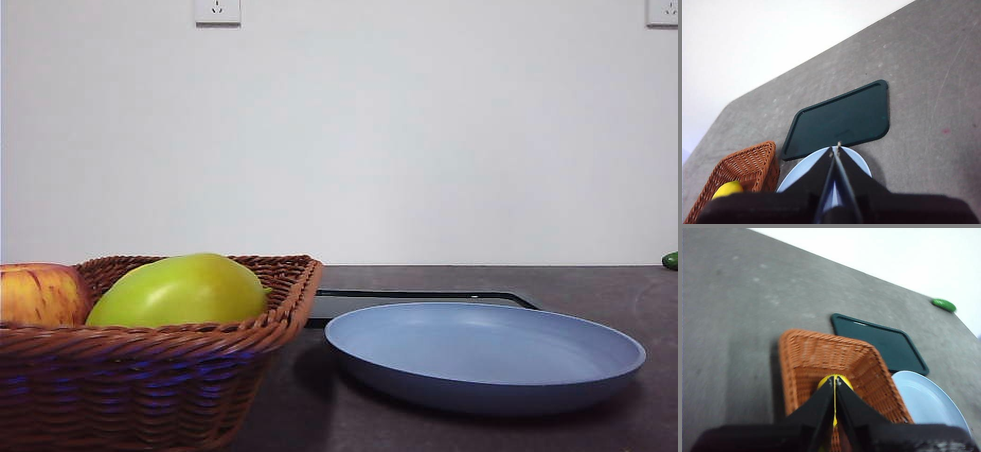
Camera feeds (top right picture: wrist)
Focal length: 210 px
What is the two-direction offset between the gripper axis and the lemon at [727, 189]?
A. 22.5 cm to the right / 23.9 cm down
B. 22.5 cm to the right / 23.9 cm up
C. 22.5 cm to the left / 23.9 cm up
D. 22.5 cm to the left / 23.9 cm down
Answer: D. 22.5 cm to the left / 23.9 cm down
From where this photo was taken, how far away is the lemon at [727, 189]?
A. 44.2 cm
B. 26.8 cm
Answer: A. 44.2 cm
